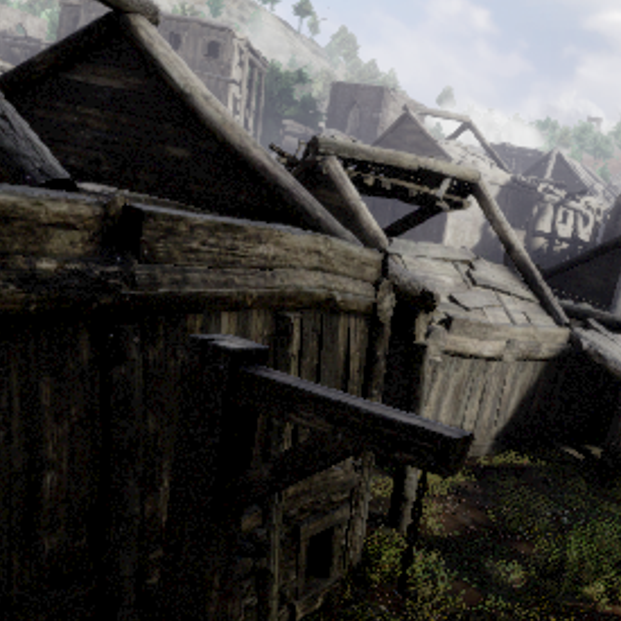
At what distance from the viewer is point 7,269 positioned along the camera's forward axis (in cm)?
518

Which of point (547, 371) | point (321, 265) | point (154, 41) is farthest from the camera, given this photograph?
point (547, 371)

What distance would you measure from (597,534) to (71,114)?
11.4 m

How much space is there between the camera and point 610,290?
2665 centimetres

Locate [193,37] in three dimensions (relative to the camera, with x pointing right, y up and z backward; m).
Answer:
(-6.29, 15.86, -49.15)

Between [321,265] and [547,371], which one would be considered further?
[547,371]

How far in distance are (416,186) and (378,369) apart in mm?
9407

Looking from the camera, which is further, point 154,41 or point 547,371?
point 547,371

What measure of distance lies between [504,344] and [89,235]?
481 inches

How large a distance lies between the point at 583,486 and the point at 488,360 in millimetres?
3655

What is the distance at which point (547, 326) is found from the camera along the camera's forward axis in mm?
17353

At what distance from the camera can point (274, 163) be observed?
10.6m

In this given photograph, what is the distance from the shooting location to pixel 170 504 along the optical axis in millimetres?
3982

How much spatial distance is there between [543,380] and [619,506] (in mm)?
4099

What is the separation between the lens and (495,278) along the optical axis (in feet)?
57.4

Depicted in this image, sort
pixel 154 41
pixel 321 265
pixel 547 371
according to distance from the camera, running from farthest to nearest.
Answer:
pixel 547 371 → pixel 154 41 → pixel 321 265

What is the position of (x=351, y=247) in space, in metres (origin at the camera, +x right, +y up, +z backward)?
(0.56, 0.74, -9.16)

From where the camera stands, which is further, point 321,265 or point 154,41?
point 154,41

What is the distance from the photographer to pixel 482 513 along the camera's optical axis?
13477mm

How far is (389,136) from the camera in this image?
48243mm

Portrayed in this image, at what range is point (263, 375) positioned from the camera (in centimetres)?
367

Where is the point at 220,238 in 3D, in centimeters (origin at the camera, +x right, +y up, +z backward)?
(-74, 60, -700)

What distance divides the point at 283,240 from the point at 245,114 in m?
46.1
